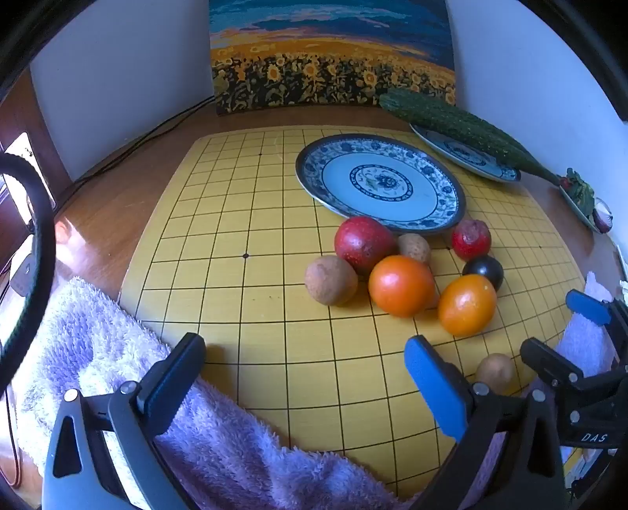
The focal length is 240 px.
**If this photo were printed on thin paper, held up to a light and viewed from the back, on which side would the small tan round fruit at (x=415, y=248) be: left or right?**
left

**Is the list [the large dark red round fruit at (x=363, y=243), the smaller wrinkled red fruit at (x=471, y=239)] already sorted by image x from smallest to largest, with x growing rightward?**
yes

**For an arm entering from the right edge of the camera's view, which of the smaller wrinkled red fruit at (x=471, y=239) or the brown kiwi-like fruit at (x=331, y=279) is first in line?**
the smaller wrinkled red fruit

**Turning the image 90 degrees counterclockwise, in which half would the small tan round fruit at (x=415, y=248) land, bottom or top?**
top

